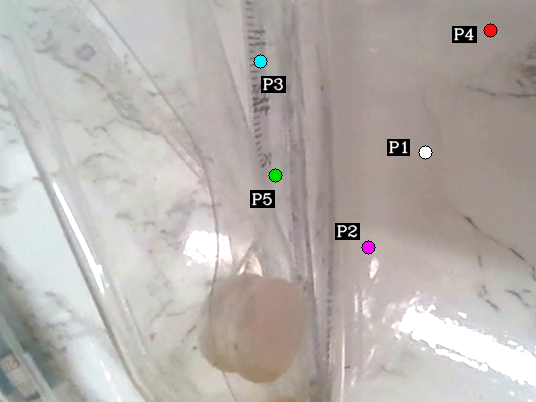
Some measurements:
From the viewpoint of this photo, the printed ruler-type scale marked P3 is 129 mm away.
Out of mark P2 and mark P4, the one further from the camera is mark P2.
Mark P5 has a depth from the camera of 134 mm.
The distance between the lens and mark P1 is 119 mm.
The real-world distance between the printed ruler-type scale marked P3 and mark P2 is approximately 50 mm.
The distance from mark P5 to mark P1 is 36 mm.
